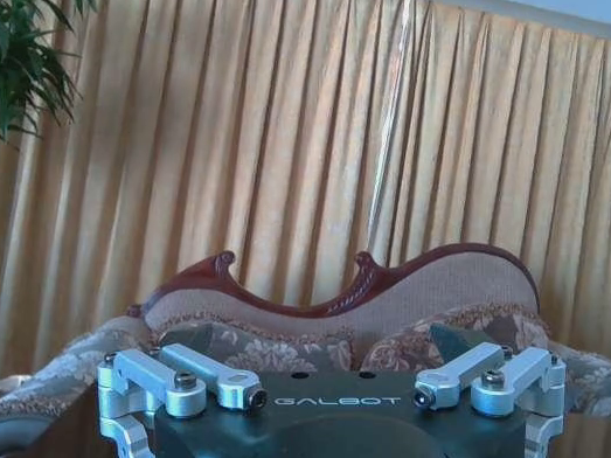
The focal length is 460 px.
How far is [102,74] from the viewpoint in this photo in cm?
225.3

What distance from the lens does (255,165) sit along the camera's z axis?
7.762 ft

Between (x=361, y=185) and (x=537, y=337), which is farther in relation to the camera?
(x=361, y=185)

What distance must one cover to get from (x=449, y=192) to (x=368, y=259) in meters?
0.883

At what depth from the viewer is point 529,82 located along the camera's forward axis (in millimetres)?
2584

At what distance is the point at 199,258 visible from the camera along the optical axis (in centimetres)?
234.1

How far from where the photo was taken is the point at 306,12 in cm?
238.4

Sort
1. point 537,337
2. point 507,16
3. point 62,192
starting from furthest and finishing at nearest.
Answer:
point 507,16
point 62,192
point 537,337

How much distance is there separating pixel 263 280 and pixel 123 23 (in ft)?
4.815

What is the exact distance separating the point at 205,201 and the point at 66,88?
2.631ft

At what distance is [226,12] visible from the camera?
2.330 metres

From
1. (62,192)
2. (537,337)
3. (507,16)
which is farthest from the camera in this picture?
(507,16)

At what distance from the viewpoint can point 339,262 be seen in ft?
7.908

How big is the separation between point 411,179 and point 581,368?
123.5cm

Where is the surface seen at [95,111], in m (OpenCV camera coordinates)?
(-1.043, -0.582, 2.254)

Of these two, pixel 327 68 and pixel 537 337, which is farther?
pixel 327 68

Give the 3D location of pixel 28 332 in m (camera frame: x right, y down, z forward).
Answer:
(-1.362, 0.509, 2.232)

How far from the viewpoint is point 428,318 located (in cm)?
174.8

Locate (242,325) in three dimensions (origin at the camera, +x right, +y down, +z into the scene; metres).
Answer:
(-0.225, 0.343, 1.635)

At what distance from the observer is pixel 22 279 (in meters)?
2.213

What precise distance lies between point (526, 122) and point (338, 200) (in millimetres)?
1174

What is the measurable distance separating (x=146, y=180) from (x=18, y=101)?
2.450 feet
